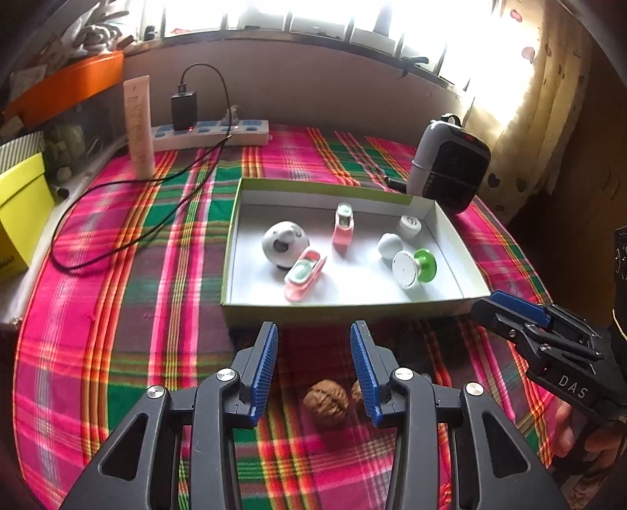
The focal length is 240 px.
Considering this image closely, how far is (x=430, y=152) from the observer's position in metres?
0.264

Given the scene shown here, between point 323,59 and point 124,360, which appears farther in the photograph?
point 323,59

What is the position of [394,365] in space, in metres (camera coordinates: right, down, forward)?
(0.031, 0.038, 0.084)

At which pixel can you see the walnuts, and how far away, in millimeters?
(326, 403), 125 millimeters

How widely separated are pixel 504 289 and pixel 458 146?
202 mm

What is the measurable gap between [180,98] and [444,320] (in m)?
0.477

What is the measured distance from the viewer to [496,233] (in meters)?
0.351

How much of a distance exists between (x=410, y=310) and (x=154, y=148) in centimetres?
43.7

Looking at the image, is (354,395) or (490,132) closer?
(354,395)

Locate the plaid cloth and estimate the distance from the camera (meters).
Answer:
[157,353], 0.140 meters

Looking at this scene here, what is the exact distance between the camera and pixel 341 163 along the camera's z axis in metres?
0.368

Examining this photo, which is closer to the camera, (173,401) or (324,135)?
(173,401)

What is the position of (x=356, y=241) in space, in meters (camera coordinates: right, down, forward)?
(0.045, -0.026, 0.247)

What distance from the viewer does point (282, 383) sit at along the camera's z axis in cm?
14.8

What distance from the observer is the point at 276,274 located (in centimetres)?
20.1

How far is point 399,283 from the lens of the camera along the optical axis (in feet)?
0.716

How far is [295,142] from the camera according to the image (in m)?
0.393

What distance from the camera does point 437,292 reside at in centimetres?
22.4

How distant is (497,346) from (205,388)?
27.2cm
